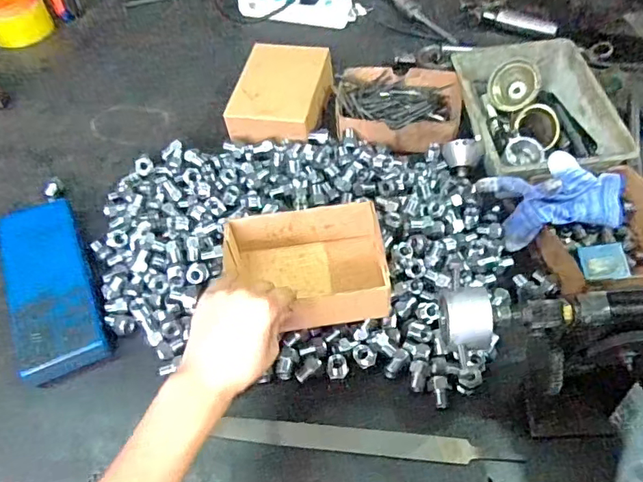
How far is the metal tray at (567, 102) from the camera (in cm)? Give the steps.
Edge pixels: (451, 57), (638, 159)
True size ≈ 29.0 cm
Apparent size = sqrt((638 - 451)^2 + (159 - 57)^2) = 213 px
Focal length ≈ 500 px
Depth = focal length * true size / apparent size = 500 * 29.0 / 213 = 68.1 cm
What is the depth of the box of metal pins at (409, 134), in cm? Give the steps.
Edge pixels: (336, 110), (462, 110)
True size ≈ 18.0 cm
Apparent size = 462 - 336 = 126 px
Depth = focal length * true size / apparent size = 500 * 18.0 / 126 = 71.4 cm
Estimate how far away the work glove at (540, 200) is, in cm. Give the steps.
Edge pixels: (475, 184), (623, 220)
True size ≈ 17.5 cm
Apparent size = sqrt((623 - 475)^2 + (220 - 184)^2) = 152 px
Depth = focal length * true size / apparent size = 500 * 17.5 / 152 = 57.6 cm
